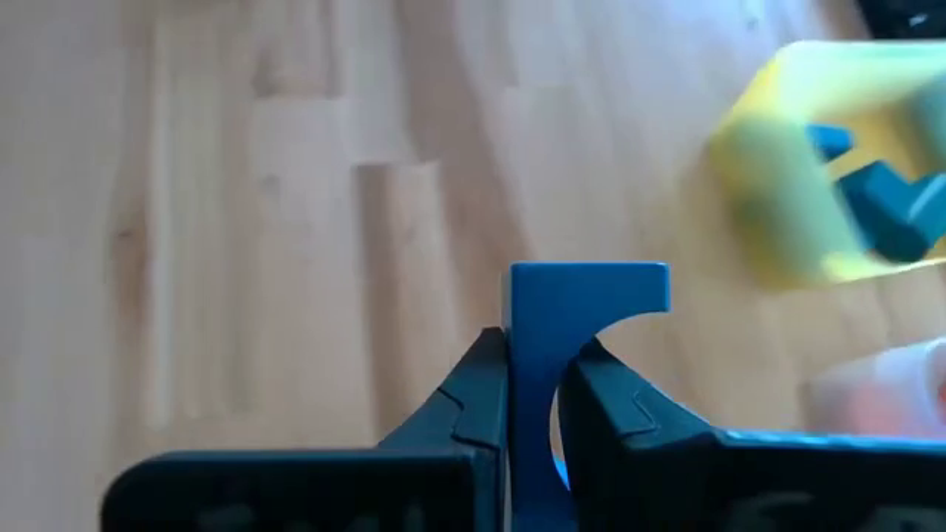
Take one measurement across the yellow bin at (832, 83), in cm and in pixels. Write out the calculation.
Real span ≈ 13.1 cm
Edges: (827, 42), (827, 282)
Span in pixels = 282 − 42 = 240 px
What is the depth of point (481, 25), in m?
0.290
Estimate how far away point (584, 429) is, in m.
0.069
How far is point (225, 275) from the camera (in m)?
0.213
